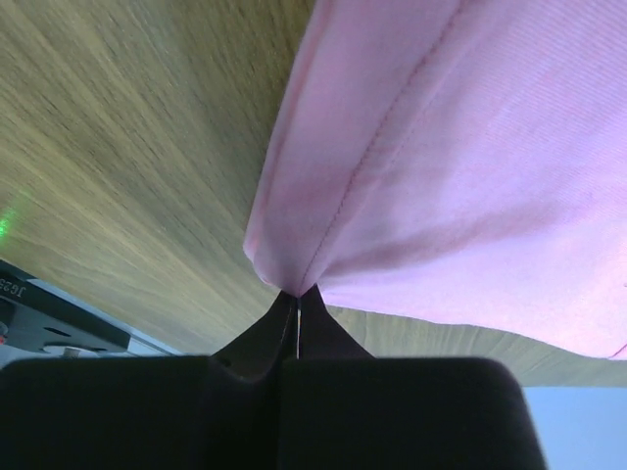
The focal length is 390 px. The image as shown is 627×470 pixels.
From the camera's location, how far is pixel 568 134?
7.9cm

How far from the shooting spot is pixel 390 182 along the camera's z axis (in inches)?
3.67

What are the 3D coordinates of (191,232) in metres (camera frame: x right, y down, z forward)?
(-0.037, -0.002, 0.116)

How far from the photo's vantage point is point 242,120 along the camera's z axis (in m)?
0.08

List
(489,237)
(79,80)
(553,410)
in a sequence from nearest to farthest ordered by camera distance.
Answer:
(79,80) → (489,237) → (553,410)

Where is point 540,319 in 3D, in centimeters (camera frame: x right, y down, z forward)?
(9.8, 3.6, 16.8)

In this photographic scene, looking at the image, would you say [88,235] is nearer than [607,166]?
No

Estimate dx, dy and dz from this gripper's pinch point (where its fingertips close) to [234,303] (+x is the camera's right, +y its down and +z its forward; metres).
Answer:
(-0.030, 0.009, 0.021)

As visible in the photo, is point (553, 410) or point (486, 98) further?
point (553, 410)

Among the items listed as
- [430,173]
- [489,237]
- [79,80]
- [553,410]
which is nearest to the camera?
[79,80]

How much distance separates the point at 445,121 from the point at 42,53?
2.88 inches

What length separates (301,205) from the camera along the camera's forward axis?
0.329 feet

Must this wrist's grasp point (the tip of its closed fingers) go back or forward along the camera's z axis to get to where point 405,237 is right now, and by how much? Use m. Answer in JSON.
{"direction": "back", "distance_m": 0.037}

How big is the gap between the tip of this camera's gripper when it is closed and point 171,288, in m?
0.05

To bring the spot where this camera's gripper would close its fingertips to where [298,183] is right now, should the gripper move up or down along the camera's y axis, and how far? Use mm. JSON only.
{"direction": "up", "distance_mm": 32}

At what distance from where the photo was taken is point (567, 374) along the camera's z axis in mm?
282

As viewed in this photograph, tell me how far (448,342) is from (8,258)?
20.8 centimetres

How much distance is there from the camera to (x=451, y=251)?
0.12 meters

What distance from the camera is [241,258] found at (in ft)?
0.43

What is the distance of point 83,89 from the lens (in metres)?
0.07

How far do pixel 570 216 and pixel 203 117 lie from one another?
0.312ft

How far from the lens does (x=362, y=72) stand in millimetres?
68

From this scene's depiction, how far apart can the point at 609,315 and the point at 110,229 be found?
0.641 feet

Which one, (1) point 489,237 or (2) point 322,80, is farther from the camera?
(1) point 489,237

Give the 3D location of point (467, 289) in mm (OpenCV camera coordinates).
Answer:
(57, 19, 144)

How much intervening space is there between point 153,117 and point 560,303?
158 millimetres
